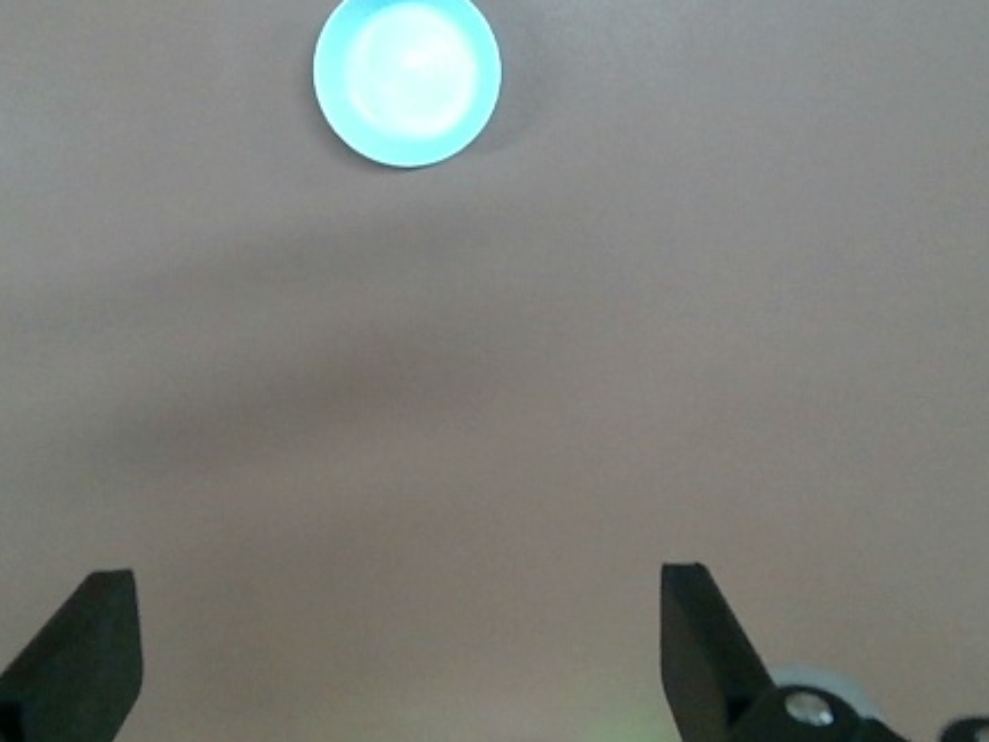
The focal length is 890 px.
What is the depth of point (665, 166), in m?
0.62
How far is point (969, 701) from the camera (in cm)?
70.0
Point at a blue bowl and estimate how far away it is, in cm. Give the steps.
Location: (406, 74)
Edges: (341, 5), (475, 140)
Size in pixels = sqrt((475 - 341)^2 + (140 - 5)^2) = 190 px
Real size: about 12.3 cm
Distance from the camera = focal length * real size / size in pixels = 890 * 12.3 / 190 = 57.6 cm
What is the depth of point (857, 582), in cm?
68.1
